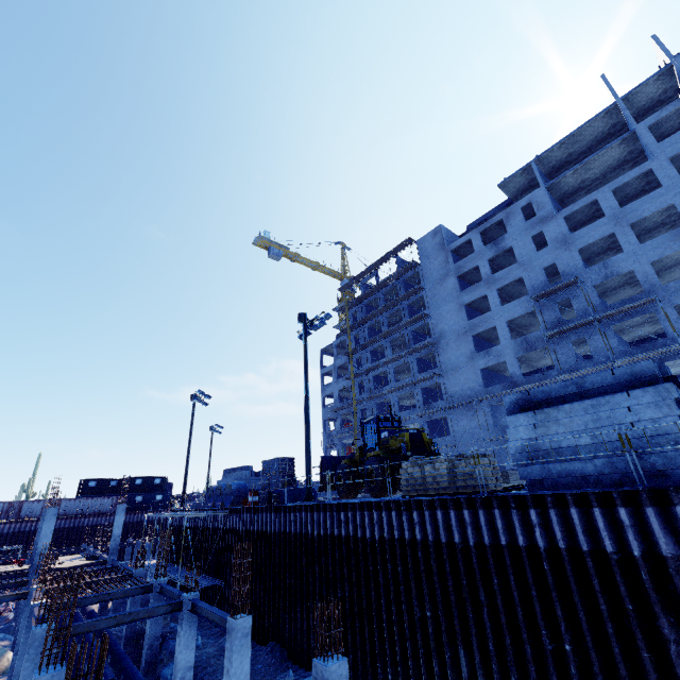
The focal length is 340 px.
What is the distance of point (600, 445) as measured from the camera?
885 cm

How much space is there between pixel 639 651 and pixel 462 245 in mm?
41904

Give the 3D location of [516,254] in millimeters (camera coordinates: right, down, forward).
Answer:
(18878, -9127, 36281)

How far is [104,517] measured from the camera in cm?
4791

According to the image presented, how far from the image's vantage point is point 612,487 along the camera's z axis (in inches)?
334

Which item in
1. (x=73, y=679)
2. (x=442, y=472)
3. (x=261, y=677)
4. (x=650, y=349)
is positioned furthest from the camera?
(x=650, y=349)

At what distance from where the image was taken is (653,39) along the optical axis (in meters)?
30.8

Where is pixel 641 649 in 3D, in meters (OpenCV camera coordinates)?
(6.24, 6.42, 7.04)

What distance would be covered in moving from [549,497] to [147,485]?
210 ft

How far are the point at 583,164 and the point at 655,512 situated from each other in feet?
123

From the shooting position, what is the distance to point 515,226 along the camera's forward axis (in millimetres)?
37094

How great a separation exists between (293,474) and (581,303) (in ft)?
94.4

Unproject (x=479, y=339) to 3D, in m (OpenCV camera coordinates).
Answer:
(16.58, -0.06, 40.34)

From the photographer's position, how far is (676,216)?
29203mm

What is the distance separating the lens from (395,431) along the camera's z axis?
16812 millimetres

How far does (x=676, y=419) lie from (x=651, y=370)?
1474mm

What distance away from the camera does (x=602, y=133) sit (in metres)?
34.8

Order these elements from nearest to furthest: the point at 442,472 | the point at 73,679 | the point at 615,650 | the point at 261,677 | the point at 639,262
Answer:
1. the point at 73,679
2. the point at 615,650
3. the point at 442,472
4. the point at 261,677
5. the point at 639,262

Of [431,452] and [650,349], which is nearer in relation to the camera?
[431,452]

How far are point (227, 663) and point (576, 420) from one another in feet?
42.9

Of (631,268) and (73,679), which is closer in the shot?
(73,679)

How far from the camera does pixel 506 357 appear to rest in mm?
34750

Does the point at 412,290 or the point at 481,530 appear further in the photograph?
the point at 412,290
